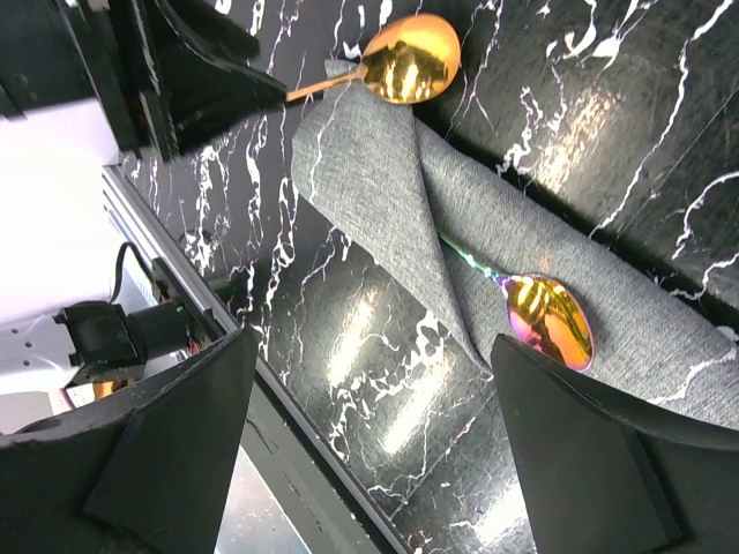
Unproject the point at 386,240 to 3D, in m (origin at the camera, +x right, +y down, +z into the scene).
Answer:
(0.007, -0.024, 0.263)

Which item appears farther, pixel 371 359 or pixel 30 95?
pixel 371 359

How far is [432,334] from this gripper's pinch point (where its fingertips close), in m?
0.145

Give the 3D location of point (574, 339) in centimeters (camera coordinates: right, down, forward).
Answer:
(8.5, 2.4, 19.0)

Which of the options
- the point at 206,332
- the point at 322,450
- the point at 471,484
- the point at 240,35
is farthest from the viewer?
the point at 206,332

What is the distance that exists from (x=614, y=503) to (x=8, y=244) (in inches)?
33.67

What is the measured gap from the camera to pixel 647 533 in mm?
66

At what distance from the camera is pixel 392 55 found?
0.750 ft

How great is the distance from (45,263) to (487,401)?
2.544 ft

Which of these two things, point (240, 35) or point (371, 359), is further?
point (371, 359)

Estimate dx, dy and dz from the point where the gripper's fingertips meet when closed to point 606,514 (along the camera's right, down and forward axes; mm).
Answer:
(40, 19, -75)

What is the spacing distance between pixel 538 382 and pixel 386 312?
0.699 ft

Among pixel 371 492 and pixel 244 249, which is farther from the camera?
pixel 244 249

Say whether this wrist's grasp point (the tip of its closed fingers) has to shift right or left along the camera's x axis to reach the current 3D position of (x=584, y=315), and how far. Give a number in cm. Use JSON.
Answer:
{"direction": "right", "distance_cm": 9.1}

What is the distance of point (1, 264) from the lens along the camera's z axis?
0.691 metres

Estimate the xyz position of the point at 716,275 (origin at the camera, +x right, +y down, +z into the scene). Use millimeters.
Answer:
(133, -3, 174)

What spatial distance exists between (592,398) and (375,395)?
270mm

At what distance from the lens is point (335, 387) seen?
0.383 m

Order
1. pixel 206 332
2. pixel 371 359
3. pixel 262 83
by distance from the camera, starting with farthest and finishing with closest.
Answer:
pixel 206 332 > pixel 371 359 > pixel 262 83

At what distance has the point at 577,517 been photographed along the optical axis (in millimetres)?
85

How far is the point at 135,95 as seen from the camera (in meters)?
0.215

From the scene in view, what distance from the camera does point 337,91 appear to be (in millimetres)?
257

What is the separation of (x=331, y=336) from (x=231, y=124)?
0.593 ft

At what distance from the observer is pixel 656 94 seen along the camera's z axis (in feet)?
0.570

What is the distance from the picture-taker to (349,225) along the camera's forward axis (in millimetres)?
280

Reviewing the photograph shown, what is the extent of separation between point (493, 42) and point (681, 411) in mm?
179

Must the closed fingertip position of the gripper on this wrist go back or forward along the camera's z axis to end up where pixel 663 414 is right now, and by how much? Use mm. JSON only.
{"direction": "back", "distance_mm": 70}
